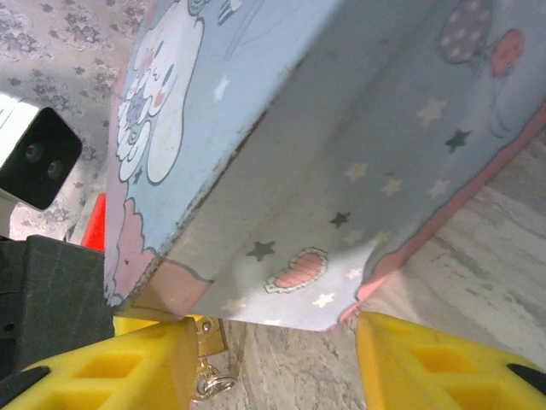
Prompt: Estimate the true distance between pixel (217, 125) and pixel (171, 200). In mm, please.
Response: 18 mm.

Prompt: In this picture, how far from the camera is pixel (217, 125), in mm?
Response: 65 mm.

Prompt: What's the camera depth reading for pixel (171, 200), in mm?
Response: 69 mm.

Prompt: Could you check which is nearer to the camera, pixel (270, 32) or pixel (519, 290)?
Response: Pixel (270, 32).

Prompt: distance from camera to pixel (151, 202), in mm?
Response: 77 mm.

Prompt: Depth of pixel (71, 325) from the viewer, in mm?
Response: 113 mm.

